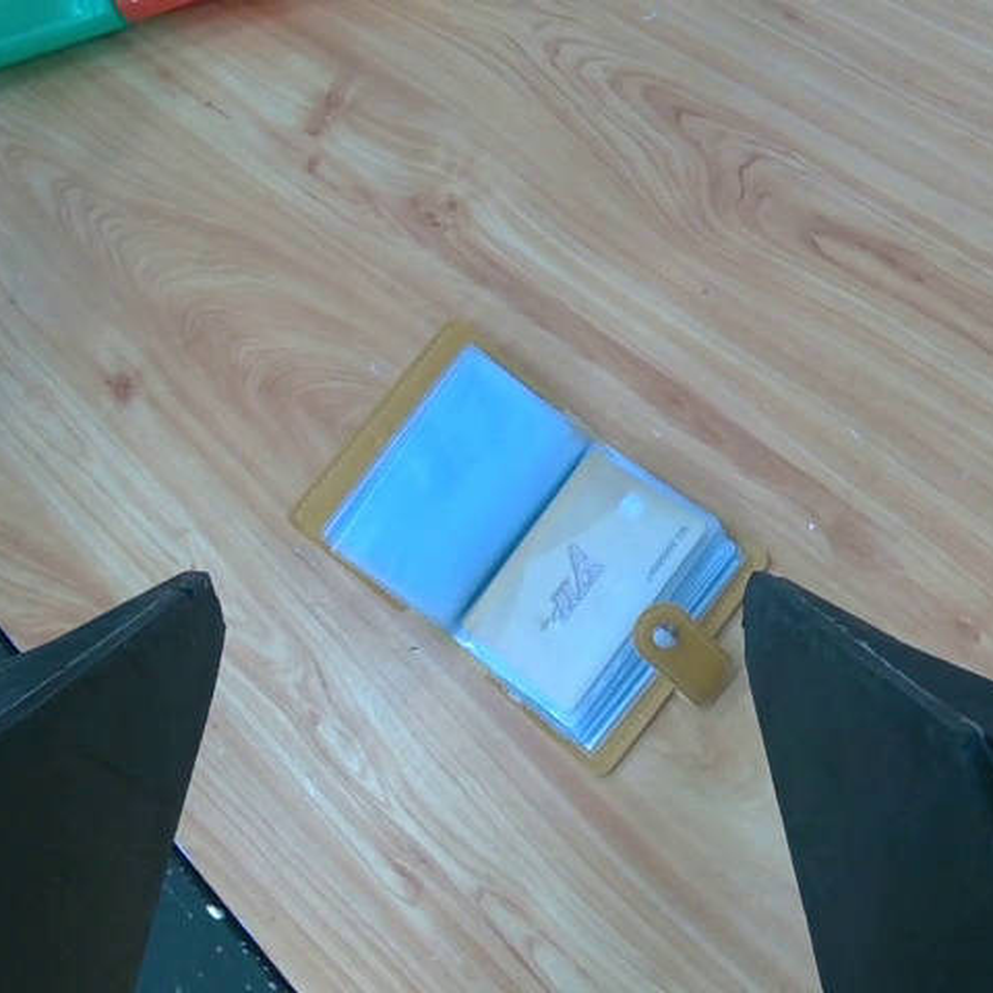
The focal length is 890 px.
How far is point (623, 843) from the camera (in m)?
0.32
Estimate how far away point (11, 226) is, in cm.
46.4
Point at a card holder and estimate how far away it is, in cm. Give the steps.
Pixel: (512, 532)
Edge pixels: (371, 411), (716, 694)
Size in pixels = √((716 − 371)² + (694 − 411)²) = 446 px
Actual size ≈ 16.5 cm
Depth = focal length × actual size ÷ size in pixels = 890 × 16.5 ÷ 446 = 32.9 cm
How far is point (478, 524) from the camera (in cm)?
34.4
